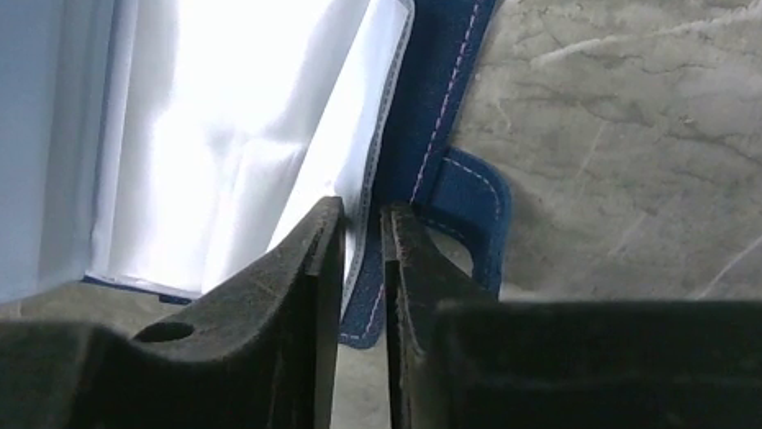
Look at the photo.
From the fingertips, the distance to the blue cover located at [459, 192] comes to 2 centimetres.
